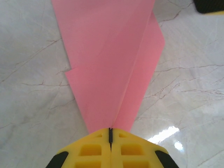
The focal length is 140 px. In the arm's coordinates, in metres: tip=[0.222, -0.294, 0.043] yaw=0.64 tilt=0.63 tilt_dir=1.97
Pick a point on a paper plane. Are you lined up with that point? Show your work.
Paper plane: at (112, 70)
Spot straight below the gripper: (105, 129)
Offset right in the picture ≈ 0.006 m
Offset up in the picture ≈ 0.053 m
Picture right, in the arm's axes = (cos(yaw), sin(yaw)) = (cos(0.64), sin(0.64)) = (0.802, 0.597)
Picture up, in the arm's axes = (-sin(yaw), cos(yaw)) = (-0.597, 0.802)
Move = offset right × picture right + offset up × picture up = 0.006 × (0.802, 0.597) + 0.053 × (-0.597, 0.802) = (-0.027, 0.046) m
New position = tip + move = (0.222, -0.294) + (-0.027, 0.046) = (0.195, -0.248) m
Length of the move = √((-0.027)² + 0.046²) = 0.053 m
Lined up (within 0.02 m)? 0.053 ≥ 0.02, so no
